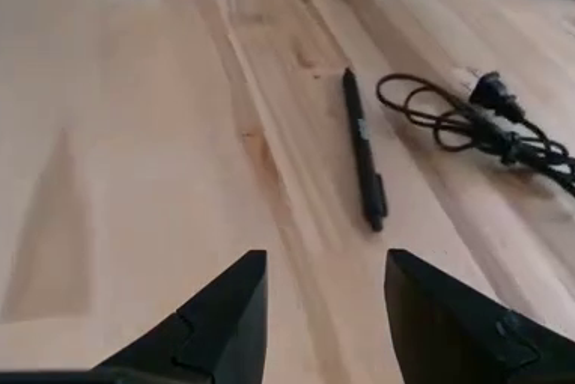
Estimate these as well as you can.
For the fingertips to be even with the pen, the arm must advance 18 cm.
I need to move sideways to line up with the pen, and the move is 3 cm right.
